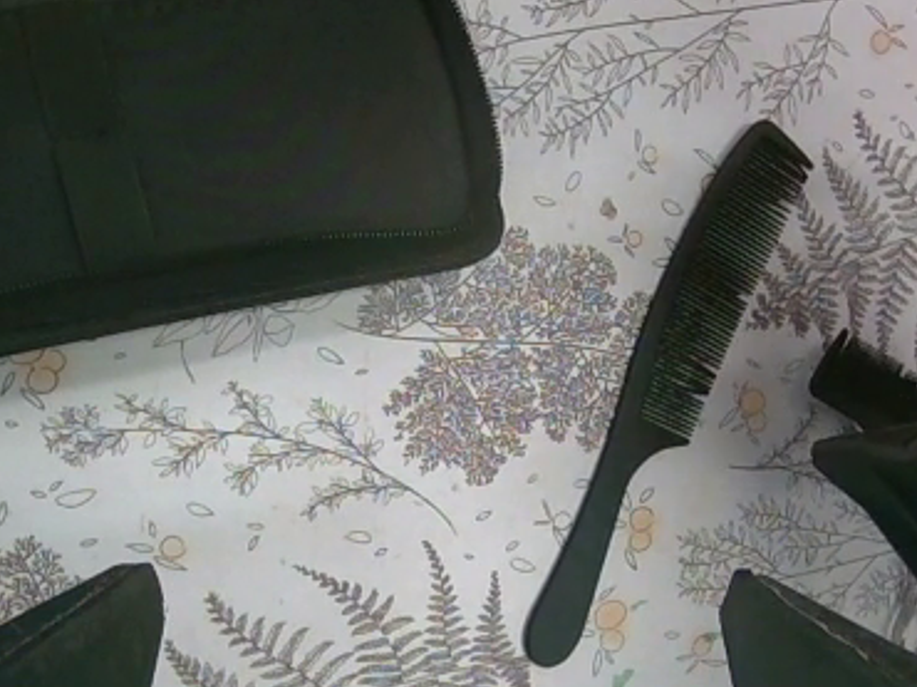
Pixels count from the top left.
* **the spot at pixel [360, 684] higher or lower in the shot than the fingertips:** lower
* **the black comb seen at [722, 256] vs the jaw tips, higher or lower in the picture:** higher
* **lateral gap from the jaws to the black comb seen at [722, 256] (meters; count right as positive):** +0.10
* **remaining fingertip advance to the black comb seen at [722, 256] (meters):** 0.20
